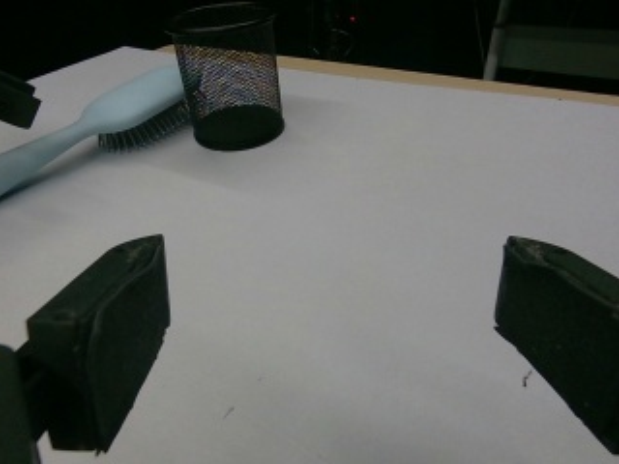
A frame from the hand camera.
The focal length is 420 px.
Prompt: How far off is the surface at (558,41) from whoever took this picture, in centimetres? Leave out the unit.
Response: 140.7

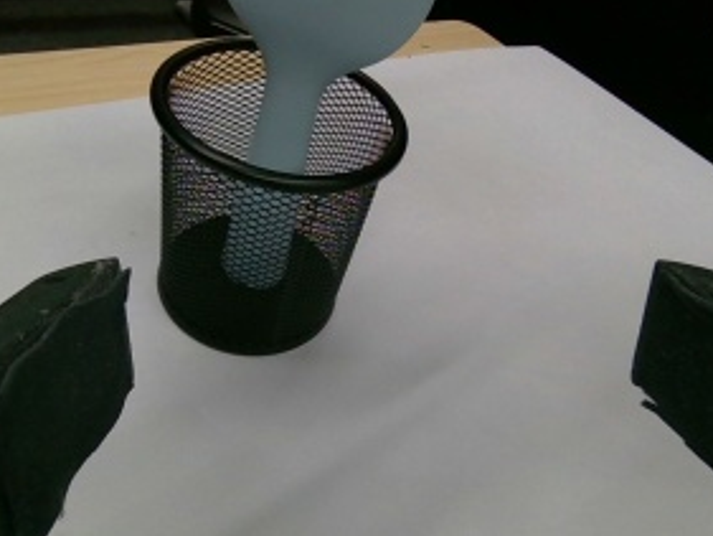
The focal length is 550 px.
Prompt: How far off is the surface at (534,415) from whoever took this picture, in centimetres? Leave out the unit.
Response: 25.4

